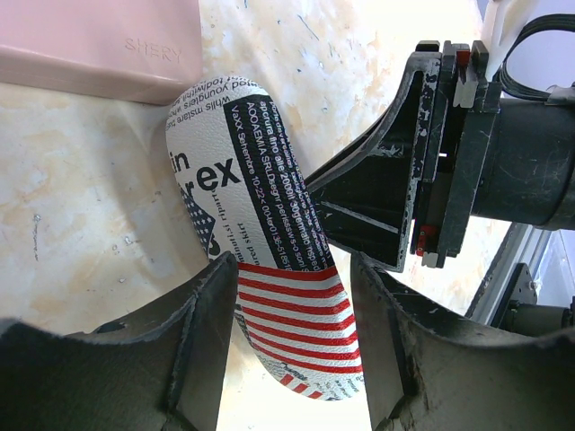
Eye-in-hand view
### Can you measure the pink case at 99,39 to the spot at pixel 106,149, in millimetres?
approximately 49 millimetres

### Measure how far the spot at pixel 343,311 and the spot at pixel 166,317 are from each other. Report lengths in millimetres.
approximately 93 millimetres

### Quick one: depth of the pink case at 99,39, in millimetres?
approximately 142 millimetres

### Is the spot at pixel 67,306 in excess of 100 millimetres from the lens?
yes

### From where this photo was taken, how far away is the spot at pixel 343,311, in millimetres?
approximately 156 millimetres

